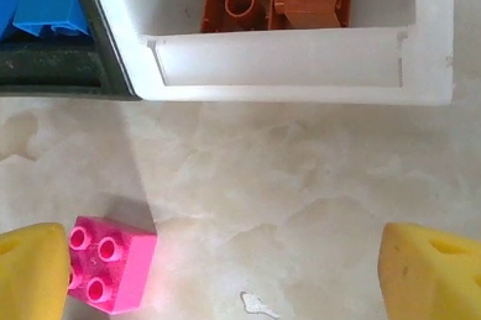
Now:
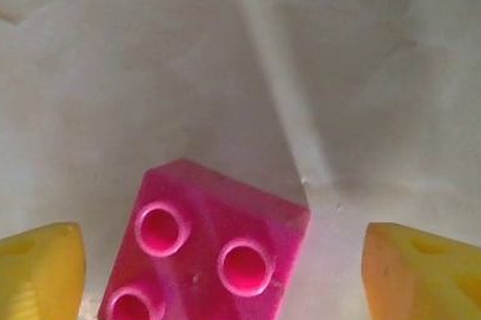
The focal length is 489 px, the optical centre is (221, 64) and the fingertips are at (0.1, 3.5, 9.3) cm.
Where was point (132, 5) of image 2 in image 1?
[85, 146]
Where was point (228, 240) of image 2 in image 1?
[102, 238]
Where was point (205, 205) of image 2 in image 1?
[98, 227]
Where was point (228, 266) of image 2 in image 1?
[101, 249]
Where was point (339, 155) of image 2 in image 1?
[169, 206]
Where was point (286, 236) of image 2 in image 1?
[128, 236]
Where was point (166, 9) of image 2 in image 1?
[98, 146]
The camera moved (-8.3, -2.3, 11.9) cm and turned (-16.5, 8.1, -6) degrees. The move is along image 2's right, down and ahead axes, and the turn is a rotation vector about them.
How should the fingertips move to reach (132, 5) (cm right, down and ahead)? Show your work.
Same point in image 1: (85, 146)
Lens distortion: small
With the camera's turn undone = (85, 146) rotated by (16.5, -8.1, 6) degrees = (6, -15)
Disparity in x = 6 - 132 = -126 px
Pixels from centre = 6 - 221 = -215 px
Depth = (focal length * move right - pixels from centre * move ahead) / disparity = (489 * (-8.3) - (-215) * 11.9) / (-126) = (-4058.7 - (-2558.5)) / (-126) = -1500.2 / (-126) = 11.9 cm
Right of the camera = (x - centre x) * depth / focal length = (132 - 221) * 11.9 / 489 = -2.2 cm
Down from the camera = (y - centre y) * depth / focal length = (5 - 64) * 11.9 / 489 = -1.4 cm
From the fingertips = (right, down, depth) - fingertips = (-2.2, -1.4, 11.9) - (0.1, 3.5, 9.3) = (-2.3, -4.9, 2.6) cm
Between the fingers? no
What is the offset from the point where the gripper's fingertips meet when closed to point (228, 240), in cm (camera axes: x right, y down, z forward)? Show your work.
Same point in image 1: (102, 238)
Lens distortion: small
With the camera's turn undone = (102, 238) rotated by (16.5, -8.1, 6) degrees = (24, 78)
Disparity in x = 24 - 228 = -204 px
Pixels from centre = 24 - 221 = -197 px
Depth = (focal length * move right - pixels from centre * move ahead) / disparity = (489 * (-8.3) - (-197) * 11.9) / (-204) = (-4058.7 - (-2344.3)) / (-204) = -1714.4 / (-204) = 8.4 cm
Right of the camera = (x - centre x) * depth / focal length = (228 - 221) * 8.4 / 489 = 0.1 cm
Down from the camera = (y - centre y) * depth / focal length = (240 - 64) * 8.4 / 489 = 3.0 cm
From the fingertips = (right, down, depth) - fingertips = (0.1, 3.0, 8.4) - (0.1, 3.5, 9.3) = (0.0, -0.5, -0.9) cm
Between the fingers? yes
